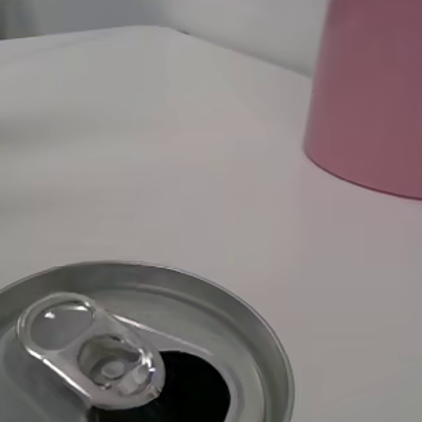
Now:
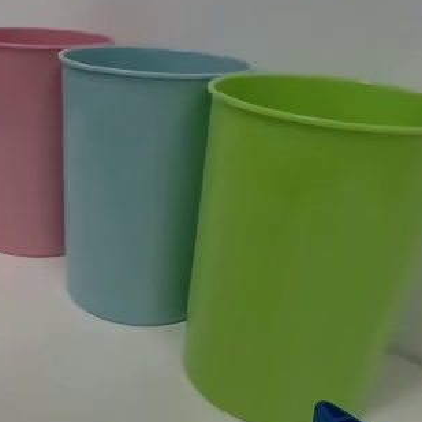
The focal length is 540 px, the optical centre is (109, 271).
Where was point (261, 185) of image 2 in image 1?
out of view
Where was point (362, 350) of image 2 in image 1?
out of view
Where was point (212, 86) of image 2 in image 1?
out of view
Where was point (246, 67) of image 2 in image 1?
out of view
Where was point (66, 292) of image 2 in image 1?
out of view
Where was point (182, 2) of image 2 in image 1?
out of view
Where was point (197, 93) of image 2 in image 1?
out of view
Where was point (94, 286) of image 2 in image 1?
out of view
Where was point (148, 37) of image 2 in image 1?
out of view
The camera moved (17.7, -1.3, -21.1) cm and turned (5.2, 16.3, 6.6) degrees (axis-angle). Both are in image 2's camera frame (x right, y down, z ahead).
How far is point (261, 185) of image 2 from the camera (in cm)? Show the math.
Same point in image 1: out of view, so can't triangulate
Estimated depth ≈ 31.3 cm
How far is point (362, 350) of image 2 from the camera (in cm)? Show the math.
Same point in image 1: out of view, so can't triangulate
Estimated depth ≈ 35.4 cm
